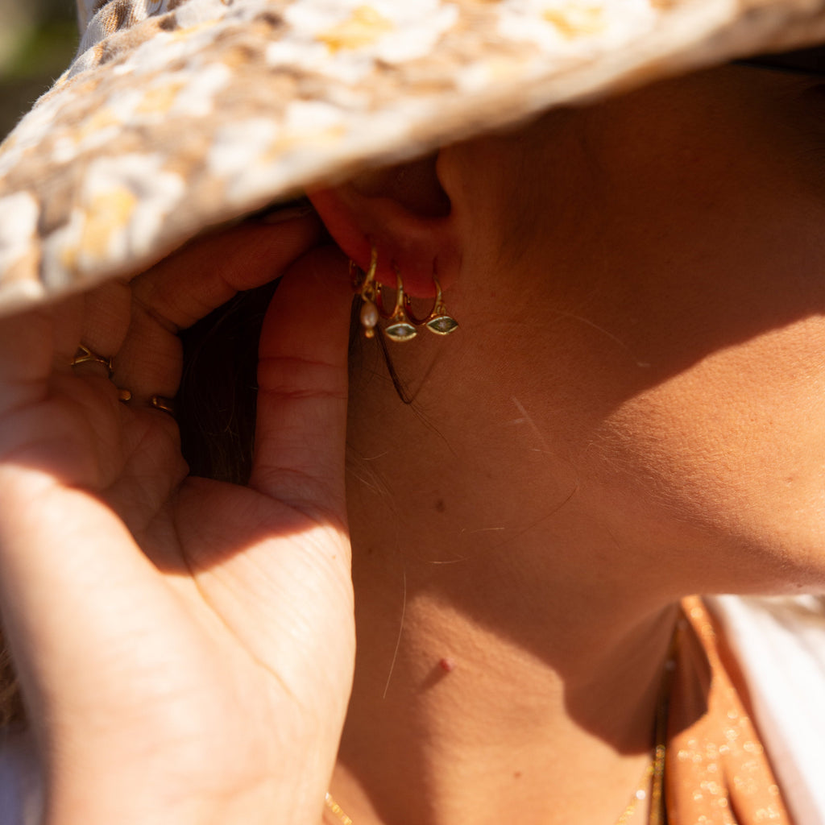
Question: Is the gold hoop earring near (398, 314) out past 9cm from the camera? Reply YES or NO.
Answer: YES

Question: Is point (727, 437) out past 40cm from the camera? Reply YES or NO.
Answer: NO

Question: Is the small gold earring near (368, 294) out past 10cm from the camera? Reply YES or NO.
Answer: YES

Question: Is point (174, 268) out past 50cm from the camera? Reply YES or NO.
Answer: NO

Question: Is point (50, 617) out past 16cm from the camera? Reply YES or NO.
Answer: YES

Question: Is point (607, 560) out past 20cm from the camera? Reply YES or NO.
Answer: YES

